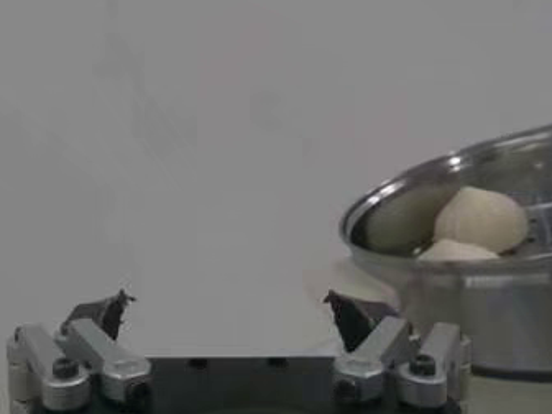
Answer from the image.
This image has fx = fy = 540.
- depth gap point [48, 248] vs point [538, 161] (centimetres): 9.4
- point [183, 124] depth value (centimetres): 63.4
- point [321, 188] to point [538, 161] dist (centimetres): 24.9
